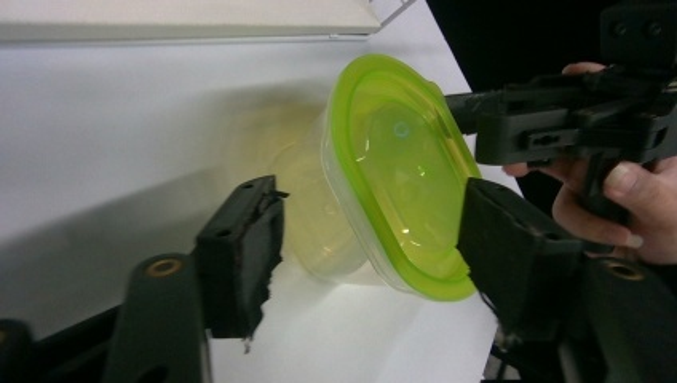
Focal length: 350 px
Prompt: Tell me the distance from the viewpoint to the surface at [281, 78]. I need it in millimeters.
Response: 192 mm

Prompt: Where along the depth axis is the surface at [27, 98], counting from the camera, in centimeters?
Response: 10.7 cm

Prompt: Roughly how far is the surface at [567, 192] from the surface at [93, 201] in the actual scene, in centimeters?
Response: 26.1 cm

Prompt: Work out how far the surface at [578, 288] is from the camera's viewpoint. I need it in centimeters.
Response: 6.9 cm

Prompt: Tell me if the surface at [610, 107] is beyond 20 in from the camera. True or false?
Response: False

